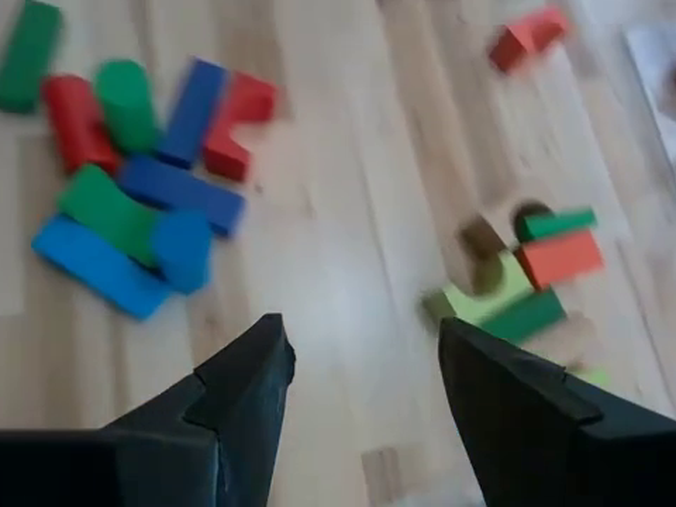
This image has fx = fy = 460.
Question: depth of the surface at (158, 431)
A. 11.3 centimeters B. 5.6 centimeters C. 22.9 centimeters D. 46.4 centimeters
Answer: B. 5.6 centimeters

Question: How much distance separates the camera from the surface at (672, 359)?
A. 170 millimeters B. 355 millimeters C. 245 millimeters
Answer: B. 355 millimeters

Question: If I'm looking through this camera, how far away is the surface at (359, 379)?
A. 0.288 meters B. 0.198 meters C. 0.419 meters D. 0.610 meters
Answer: A. 0.288 meters

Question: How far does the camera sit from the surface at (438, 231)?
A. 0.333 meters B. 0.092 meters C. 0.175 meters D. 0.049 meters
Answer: A. 0.333 meters

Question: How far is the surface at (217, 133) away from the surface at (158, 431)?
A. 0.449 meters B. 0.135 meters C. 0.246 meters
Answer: C. 0.246 meters

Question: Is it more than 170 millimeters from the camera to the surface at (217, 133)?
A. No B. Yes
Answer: B. Yes

